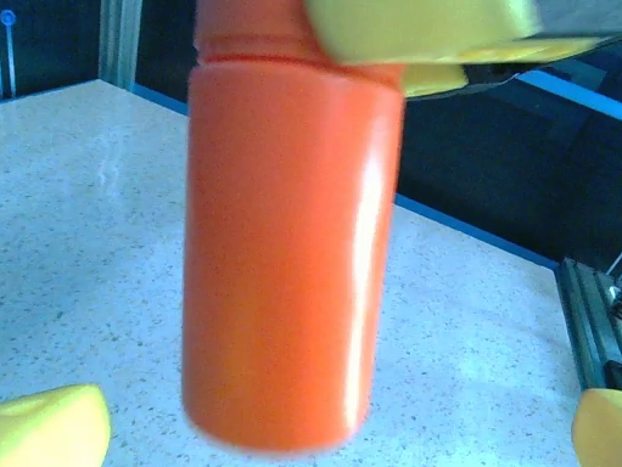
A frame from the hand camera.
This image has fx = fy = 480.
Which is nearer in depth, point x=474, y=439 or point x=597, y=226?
Going with point x=474, y=439.
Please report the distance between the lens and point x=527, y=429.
37.0 centimetres, roughly.
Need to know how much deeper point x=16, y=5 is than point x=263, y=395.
46.5 centimetres.
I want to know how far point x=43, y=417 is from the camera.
I'd estimate 7.4 centimetres.
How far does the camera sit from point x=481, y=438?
Somewhere near 35.0 centimetres.
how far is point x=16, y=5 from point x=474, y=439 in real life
I'd say 66.9 centimetres.
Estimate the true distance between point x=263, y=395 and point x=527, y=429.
Just about 34.5 centimetres.
